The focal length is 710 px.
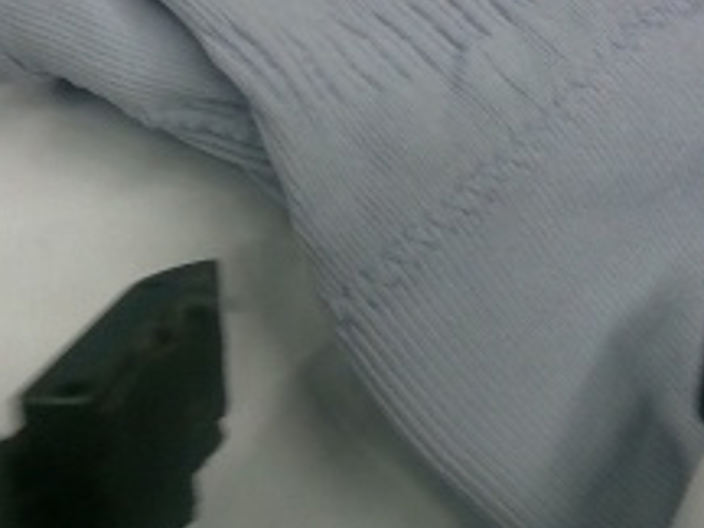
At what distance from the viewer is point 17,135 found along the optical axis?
140 mm

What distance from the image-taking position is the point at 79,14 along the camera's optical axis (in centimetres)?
11.3

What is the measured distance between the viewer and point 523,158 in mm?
110

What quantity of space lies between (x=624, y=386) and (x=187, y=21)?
0.283ft

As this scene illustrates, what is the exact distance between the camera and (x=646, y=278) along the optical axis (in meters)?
0.114

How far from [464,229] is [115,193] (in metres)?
0.068

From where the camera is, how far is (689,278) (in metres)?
0.117

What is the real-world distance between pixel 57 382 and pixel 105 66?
63 mm

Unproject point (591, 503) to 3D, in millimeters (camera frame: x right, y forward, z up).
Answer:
(36, 101, -36)

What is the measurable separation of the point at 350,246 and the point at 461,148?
2.4 cm

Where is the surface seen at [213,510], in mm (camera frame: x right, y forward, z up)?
(-21, 111, -39)

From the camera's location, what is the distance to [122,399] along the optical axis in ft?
0.218

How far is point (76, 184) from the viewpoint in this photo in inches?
5.34

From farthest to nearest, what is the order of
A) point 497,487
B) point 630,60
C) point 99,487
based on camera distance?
point 630,60
point 497,487
point 99,487

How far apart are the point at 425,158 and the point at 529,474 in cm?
4.9

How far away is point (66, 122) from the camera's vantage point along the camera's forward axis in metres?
0.142

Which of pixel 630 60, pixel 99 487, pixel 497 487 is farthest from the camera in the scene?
pixel 630 60

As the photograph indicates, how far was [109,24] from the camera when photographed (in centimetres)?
11.2

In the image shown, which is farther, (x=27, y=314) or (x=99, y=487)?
(x=27, y=314)

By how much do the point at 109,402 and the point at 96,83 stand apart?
0.068m

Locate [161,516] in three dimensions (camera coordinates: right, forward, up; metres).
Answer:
(-0.020, 0.074, -0.026)

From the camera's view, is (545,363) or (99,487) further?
(545,363)
